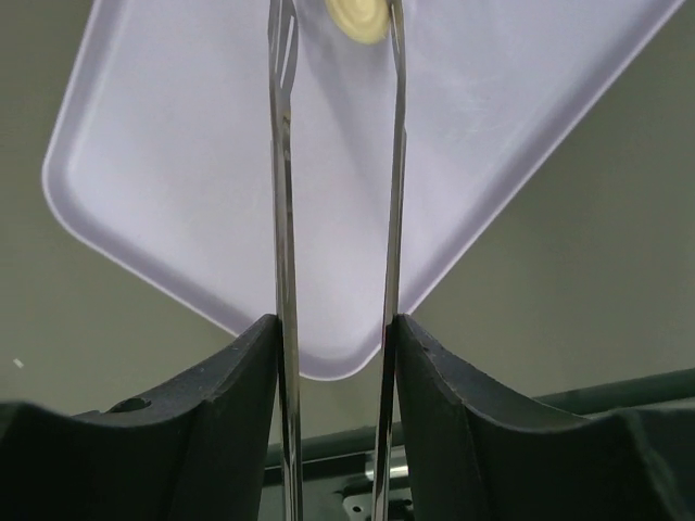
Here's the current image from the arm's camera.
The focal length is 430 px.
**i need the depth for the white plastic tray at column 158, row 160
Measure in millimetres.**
It's roughly 241 millimeters from the lens.

